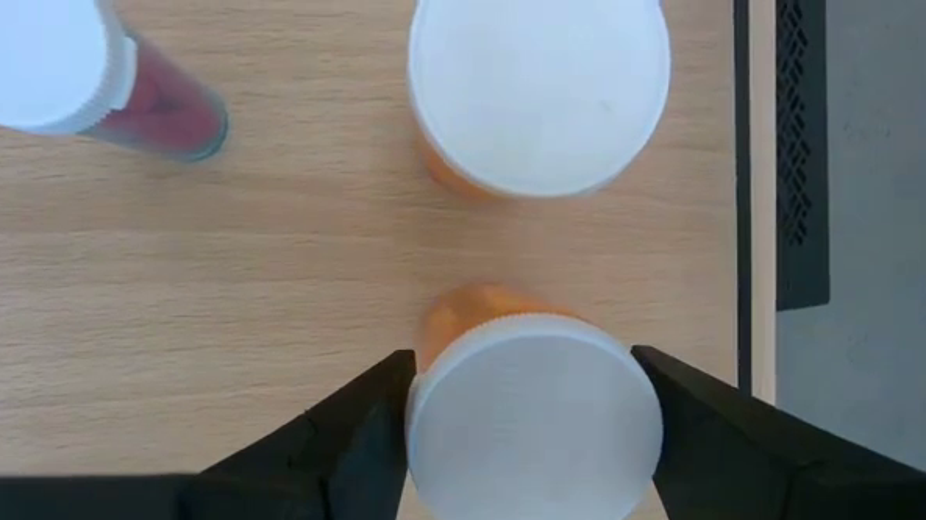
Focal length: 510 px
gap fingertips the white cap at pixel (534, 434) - 30 mm
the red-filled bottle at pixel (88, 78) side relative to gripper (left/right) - left
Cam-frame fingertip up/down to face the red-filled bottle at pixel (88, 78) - up
